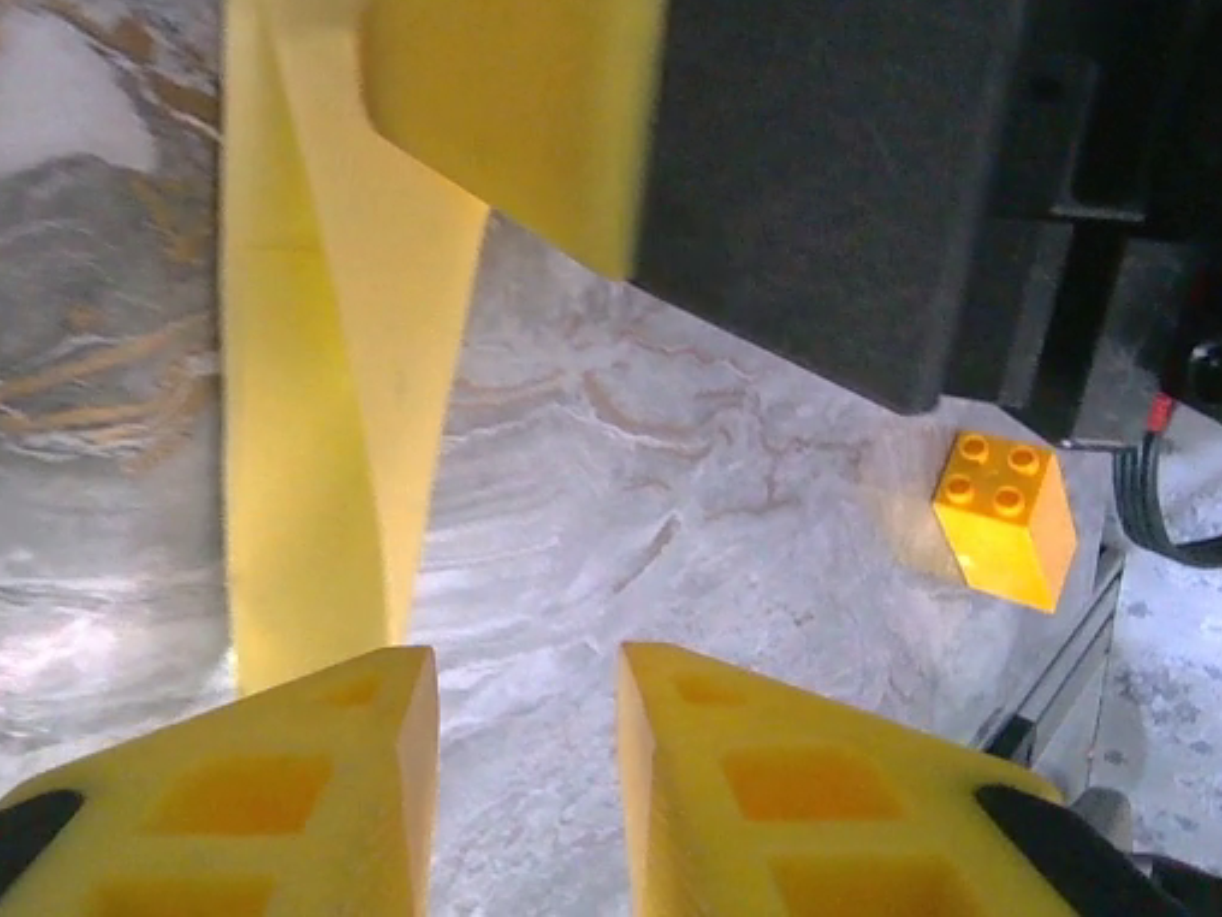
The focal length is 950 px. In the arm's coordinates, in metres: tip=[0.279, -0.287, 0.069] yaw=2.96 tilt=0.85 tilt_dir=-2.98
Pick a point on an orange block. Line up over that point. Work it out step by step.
Orange block: at (1004, 513)
Where the gripper would land: (243, 551)
Gap right in the picture ≈ 0.272 m
Gap up in the picture ≈ -0.067 m (as if seen from straight overhead; perspective puts the point's pixel above the landing spot)
Picture right, in the arm's axes = (cos(yaw), sin(yaw)) = (cos(2.96), sin(2.96)) = (-0.984, 0.181)
Picture up, in the arm's axes = (-sin(yaw), cos(yaw)) = (-0.181, -0.984)
Move = gap right · picture right + gap up · picture up = 0.272 · (-0.984, 0.181) + (-0.067) · (-0.181, -0.984) = (-0.256, 0.115) m
Target = tip + move = (0.279, -0.287) + (-0.256, 0.115) = (0.023, -0.172) m
Distance to move = √((-0.256)² + 0.115²) = 0.281 m
Lined up to begin with (within 0.02 m)? 0.281 ≥ 0.02, so no
